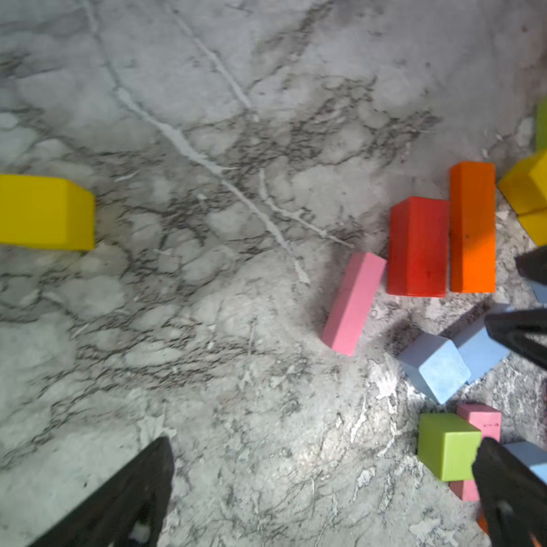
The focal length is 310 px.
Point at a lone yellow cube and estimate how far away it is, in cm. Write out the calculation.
Pixel: (42, 213)
Opposite edges: (42, 248), (45, 177)
Span in pixels = sqrt((45 - 42)**2 + (248 - 177)**2) = 71 px
True span ~ 3.1 cm
Distance from the camera = focal length * true span / span in pixels = 310 * 3.1 / 71 = 13.5 cm
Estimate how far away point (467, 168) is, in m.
0.214
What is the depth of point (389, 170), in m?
0.215
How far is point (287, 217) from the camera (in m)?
0.198
